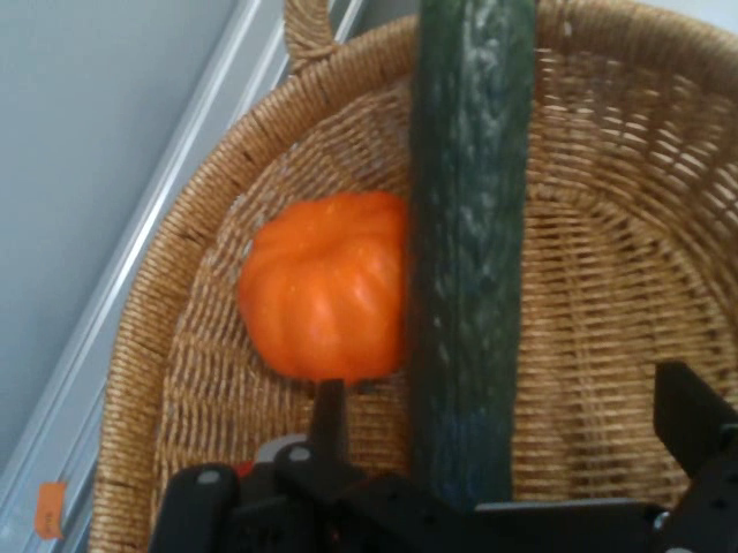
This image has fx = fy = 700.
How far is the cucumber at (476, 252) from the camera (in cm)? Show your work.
Actual size ≈ 3.4 cm
Opposite edges: (412, 250), (521, 255)
Size in the image = √((521 − 412)² + (255 − 250)²) = 109 px
Depth = focal length × actual size / size in the image = 700 × 3.4 / 109 = 21.8 cm
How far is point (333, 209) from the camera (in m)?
0.268
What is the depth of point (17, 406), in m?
0.439
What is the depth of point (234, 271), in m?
0.287
